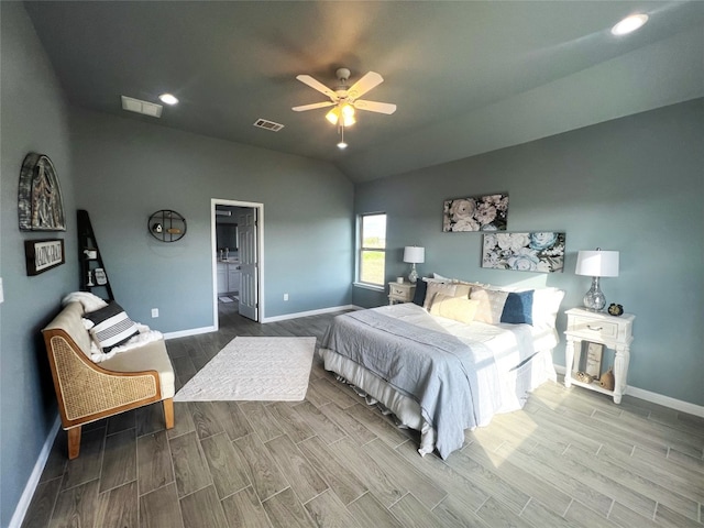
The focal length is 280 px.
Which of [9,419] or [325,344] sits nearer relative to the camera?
[9,419]

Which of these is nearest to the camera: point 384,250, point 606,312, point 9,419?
point 9,419

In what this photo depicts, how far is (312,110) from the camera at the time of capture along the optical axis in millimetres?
3262

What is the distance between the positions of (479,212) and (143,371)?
12.9ft

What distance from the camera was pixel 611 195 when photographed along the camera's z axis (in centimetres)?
277

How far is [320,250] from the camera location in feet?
18.0

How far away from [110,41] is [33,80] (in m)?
0.60

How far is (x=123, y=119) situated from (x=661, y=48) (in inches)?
213

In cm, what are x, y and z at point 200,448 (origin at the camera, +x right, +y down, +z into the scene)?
(-106, 129, 198)

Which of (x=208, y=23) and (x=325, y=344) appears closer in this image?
(x=208, y=23)

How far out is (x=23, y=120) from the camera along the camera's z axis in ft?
5.78

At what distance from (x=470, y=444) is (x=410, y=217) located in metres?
3.45

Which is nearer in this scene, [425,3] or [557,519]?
[557,519]

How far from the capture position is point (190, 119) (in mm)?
3564

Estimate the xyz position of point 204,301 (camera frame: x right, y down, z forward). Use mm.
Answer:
(-2261, 580, 4320)

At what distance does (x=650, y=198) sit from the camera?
2.56 metres

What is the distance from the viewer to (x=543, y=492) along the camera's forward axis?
1.65m

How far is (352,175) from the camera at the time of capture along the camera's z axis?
5605mm

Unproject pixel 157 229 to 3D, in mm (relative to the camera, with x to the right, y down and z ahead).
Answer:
(-2641, -471, 3846)

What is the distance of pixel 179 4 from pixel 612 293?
4.26 metres

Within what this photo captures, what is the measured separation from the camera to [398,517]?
59.1 inches

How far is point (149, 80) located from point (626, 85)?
4.29 m

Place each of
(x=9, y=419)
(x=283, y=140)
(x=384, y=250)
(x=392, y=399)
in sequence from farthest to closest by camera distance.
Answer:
(x=384, y=250) > (x=283, y=140) > (x=392, y=399) > (x=9, y=419)
